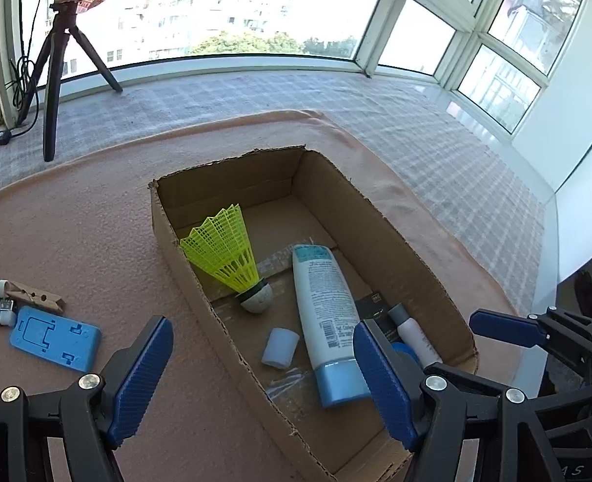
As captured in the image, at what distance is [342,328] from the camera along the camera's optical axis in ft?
0.699

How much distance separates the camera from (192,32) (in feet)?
1.470

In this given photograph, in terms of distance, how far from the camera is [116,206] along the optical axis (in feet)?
0.842

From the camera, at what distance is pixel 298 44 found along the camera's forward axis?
638 mm

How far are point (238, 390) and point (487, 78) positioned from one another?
1.645 meters

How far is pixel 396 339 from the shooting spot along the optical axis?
0.256m

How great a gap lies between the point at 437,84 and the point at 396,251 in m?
1.372

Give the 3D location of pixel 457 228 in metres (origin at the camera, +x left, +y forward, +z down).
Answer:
(-0.258, 0.430, -0.019)

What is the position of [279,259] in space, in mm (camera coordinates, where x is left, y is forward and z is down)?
(15, 275, 17)

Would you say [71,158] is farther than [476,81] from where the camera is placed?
No

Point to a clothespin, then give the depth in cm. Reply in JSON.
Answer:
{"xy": [35, 297], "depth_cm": 16.7}

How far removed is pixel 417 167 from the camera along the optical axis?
1.674 feet

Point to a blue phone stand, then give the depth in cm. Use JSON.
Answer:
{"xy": [55, 339], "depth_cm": 16.1}

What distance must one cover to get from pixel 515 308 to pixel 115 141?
0.611 meters

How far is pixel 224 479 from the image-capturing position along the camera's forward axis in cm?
15.3

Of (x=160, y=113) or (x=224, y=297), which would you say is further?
(x=160, y=113)

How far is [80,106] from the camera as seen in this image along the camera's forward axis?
0.340m

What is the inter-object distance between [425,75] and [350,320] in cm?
136.0

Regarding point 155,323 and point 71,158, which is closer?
point 155,323
